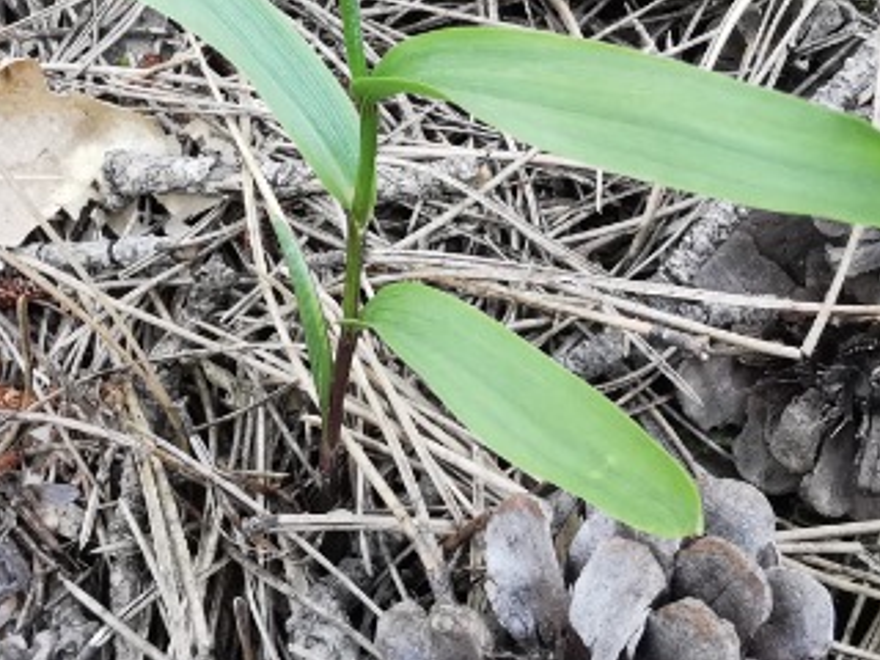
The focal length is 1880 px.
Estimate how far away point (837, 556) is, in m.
0.28
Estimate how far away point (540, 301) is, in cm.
29.0
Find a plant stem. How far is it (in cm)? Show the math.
Position in the image: (350, 287)
Endpoints: (328, 477), (372, 103)
Size in the image = √((372 - 328)² + (477 - 103)²) = 377 px
Real size ≈ 5.1 cm
Depth = focal length × real size / size in the image = 1880 × 5.1 / 377 = 25.4 cm
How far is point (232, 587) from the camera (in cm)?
28.3
